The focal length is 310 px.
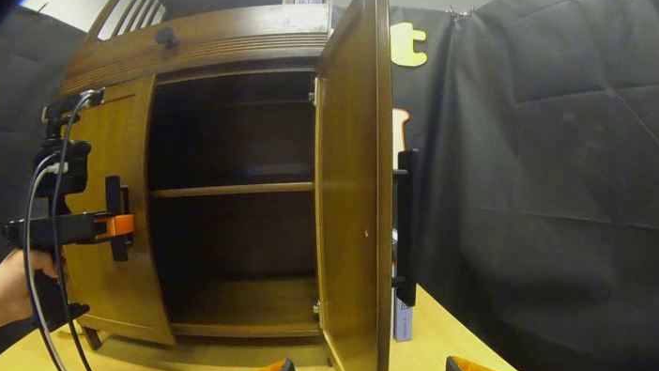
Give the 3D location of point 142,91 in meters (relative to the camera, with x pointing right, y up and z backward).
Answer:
(-0.293, 0.176, -0.383)

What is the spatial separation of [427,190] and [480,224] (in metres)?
0.271

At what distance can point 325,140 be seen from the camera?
0.352 m

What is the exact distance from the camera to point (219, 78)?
419 mm

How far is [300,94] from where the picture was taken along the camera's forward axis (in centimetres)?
55.7

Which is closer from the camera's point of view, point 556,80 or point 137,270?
point 137,270

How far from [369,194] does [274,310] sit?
41.7cm

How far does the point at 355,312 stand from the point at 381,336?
5.9 centimetres

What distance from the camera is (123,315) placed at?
38.7 cm

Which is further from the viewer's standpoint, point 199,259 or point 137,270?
point 199,259

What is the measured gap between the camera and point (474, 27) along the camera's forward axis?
864 mm

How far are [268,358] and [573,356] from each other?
66.3 cm

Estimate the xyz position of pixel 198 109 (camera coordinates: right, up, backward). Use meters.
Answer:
(-0.300, 0.204, -0.627)

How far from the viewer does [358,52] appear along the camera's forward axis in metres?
0.214

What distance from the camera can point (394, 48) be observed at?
1.010m

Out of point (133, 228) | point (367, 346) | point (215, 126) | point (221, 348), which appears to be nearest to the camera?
point (367, 346)

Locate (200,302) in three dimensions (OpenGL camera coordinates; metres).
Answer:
(-0.267, -0.252, -0.523)

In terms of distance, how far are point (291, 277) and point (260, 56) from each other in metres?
0.536

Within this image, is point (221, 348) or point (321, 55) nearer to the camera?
point (321, 55)

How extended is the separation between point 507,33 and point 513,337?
1007 millimetres

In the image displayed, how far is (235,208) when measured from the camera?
679 millimetres

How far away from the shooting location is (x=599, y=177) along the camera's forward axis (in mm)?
440

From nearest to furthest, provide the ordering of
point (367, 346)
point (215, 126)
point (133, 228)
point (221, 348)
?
point (367, 346) → point (133, 228) → point (221, 348) → point (215, 126)
